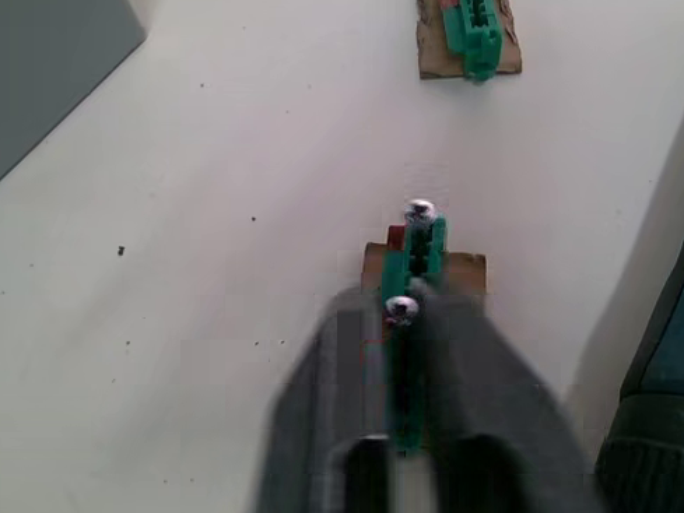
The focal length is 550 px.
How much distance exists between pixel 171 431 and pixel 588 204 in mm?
100

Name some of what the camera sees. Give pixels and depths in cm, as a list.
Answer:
- small green terminal block (410,260): 10.7 cm

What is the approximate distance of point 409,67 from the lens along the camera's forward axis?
5.57 inches

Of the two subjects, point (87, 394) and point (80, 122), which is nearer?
point (87, 394)

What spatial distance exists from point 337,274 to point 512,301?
0.122 ft

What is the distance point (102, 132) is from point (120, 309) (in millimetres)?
51

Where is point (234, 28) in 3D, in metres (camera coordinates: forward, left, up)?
(0.155, 0.030, 0.064)

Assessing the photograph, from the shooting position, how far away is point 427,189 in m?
0.126

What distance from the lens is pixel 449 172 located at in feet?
0.416

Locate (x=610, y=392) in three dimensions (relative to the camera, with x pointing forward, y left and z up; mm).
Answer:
(101, -51, -26)

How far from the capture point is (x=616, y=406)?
100 mm

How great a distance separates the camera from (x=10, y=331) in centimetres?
12.5

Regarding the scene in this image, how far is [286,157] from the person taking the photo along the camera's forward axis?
0.443 feet

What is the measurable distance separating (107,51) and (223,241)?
0.070m

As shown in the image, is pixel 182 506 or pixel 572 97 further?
pixel 572 97

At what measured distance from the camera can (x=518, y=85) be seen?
0.441ft

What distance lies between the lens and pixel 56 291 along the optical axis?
12.8 centimetres
